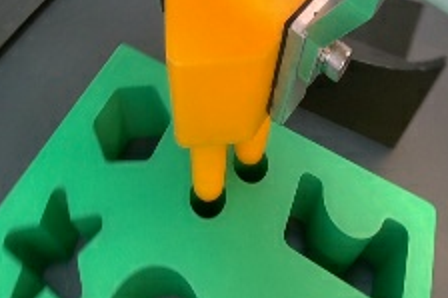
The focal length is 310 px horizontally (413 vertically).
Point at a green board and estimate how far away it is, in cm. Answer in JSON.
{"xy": [275, 273], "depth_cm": 16.6}
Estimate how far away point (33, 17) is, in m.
0.35
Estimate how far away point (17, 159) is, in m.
0.27
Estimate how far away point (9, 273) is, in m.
0.17
